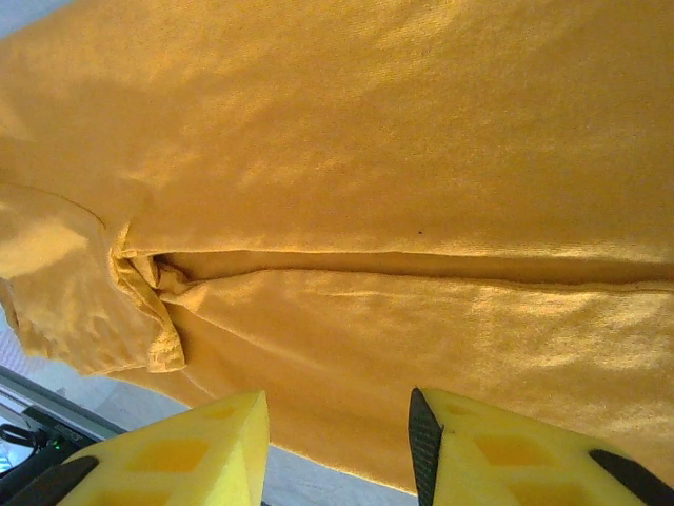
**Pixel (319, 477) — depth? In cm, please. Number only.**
22.8

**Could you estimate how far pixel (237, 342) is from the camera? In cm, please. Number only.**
20.6

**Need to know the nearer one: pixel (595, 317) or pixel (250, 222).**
pixel (595, 317)

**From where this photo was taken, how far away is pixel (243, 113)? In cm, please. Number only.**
15.5

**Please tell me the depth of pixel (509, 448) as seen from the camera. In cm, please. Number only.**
6.7

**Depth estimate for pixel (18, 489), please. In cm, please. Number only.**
36.8

